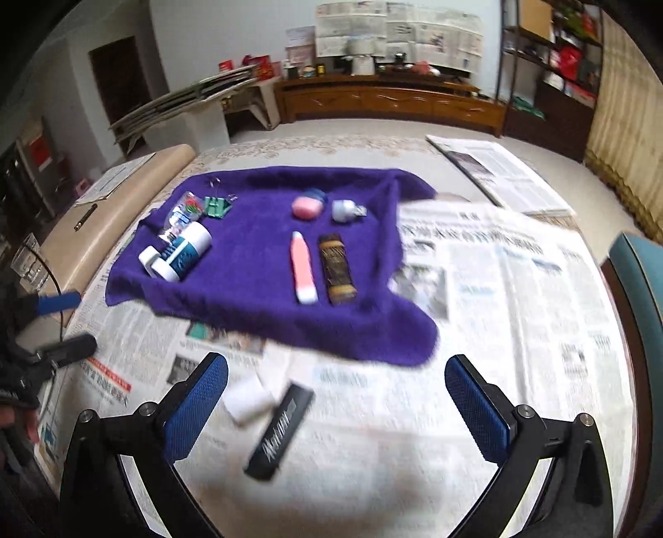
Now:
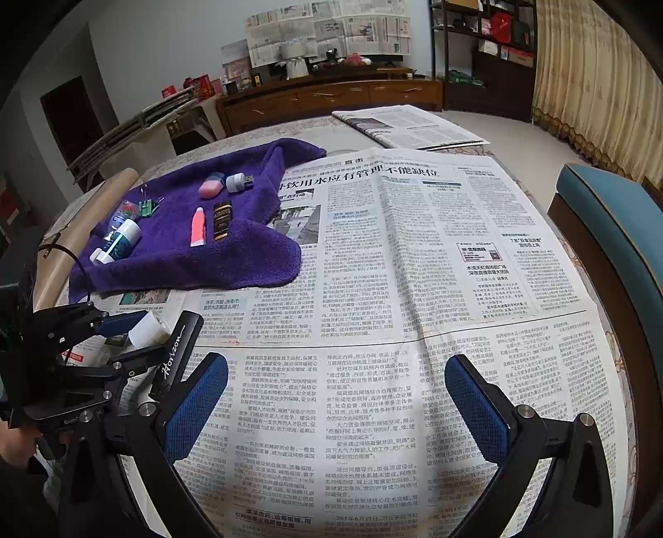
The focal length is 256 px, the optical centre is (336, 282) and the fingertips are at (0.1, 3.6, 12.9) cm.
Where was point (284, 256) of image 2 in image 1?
[424, 339]
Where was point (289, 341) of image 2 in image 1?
[426, 433]
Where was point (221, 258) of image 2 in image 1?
[359, 333]
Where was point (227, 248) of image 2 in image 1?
[370, 325]
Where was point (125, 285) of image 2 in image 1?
[195, 314]
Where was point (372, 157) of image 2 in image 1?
[489, 218]
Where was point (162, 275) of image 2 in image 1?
[262, 325]
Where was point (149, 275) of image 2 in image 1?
[241, 319]
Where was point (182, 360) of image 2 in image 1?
[291, 435]
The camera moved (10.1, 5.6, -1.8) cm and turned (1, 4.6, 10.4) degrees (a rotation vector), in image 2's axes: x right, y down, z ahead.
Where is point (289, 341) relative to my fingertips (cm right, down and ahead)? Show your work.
In image 1: (426, 433)
Lens distortion: too large to triangulate
Estimated depth: about 17.0 cm
Right of the camera = (x - centre x) * depth / focal length = (289 - 336) * 17.0 / 256 = -3.1 cm
Down from the camera = (y - centre y) * depth / focal length = (341 - 282) * 17.0 / 256 = 3.9 cm
Offset = (right, down, depth) - fingertips = (-3.1, 3.9, 17.0) - (0.1, 3.6, 12.9) = (-3.2, 0.3, 4.1) cm
Is that point where the fingertips would close? no
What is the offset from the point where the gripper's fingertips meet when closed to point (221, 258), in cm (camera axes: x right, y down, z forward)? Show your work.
In image 1: (359, 333)
Lens distortion: too large to triangulate
Estimated depth: about 18.8 cm
Right of the camera: about -9.1 cm
Down from the camera: about -2.0 cm
Offset = (right, down, depth) - fingertips = (-9.1, -2.0, 18.8) - (0.1, 3.6, 12.9) = (-9.2, -5.6, 5.9) cm
Is that point where the fingertips would close? no
